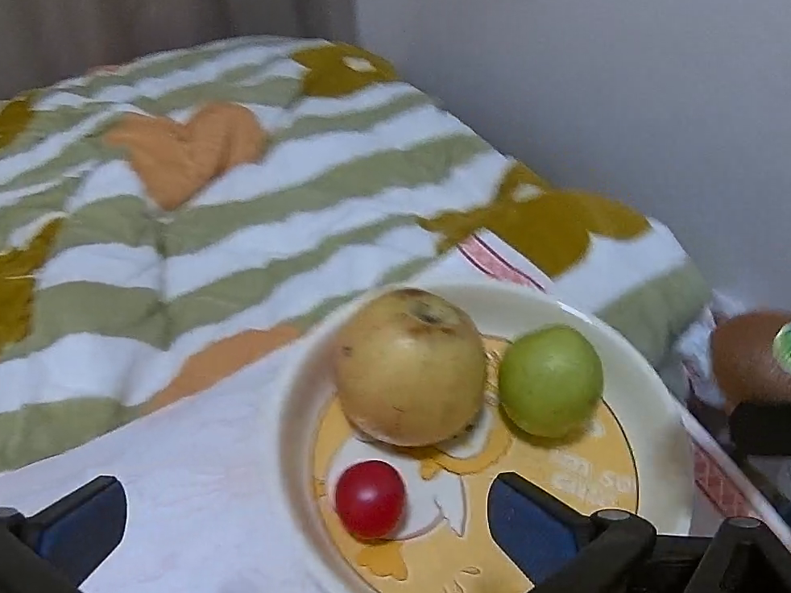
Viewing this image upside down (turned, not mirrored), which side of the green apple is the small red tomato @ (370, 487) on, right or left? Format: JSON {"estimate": "right"}
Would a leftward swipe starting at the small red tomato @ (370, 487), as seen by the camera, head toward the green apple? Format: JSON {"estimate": "no"}
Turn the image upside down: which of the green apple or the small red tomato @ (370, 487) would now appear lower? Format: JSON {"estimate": "the green apple"}
